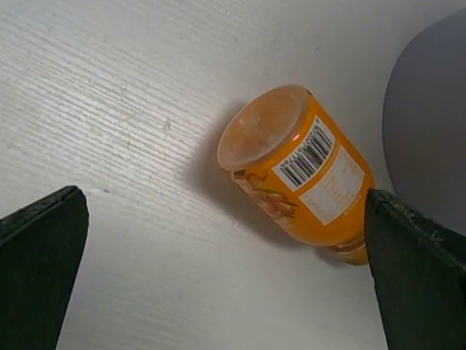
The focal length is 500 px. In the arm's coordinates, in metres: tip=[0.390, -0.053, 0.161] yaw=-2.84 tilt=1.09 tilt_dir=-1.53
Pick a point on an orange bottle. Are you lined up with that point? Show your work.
Orange bottle: pixel (283, 150)
Going straight down, the gripper lands at: (118, 206)
Gap right in the image ≈ 0.065 m
Gap up in the image ≈ 0.027 m
Image right, in the arm's axes = (cos(yaw), sin(yaw)) = (cos(-2.84), sin(-2.84)) = (-0.955, -0.297)
Image up, in the arm's axes = (-sin(yaw), cos(yaw)) = (0.297, -0.955)
Move = gap right × image right + gap up × image up = 0.065 × (-0.955, -0.297) + 0.027 × (0.297, -0.955) = (-0.054, -0.045) m
Goal = tip + move = (0.390, -0.053) + (-0.054, -0.045) = (0.336, -0.098) m
Length of the move = √((-0.054)² + (-0.045)²) = 0.070 m
Lined up (within 0.02 m)? 0.070 ≥ 0.02, so no
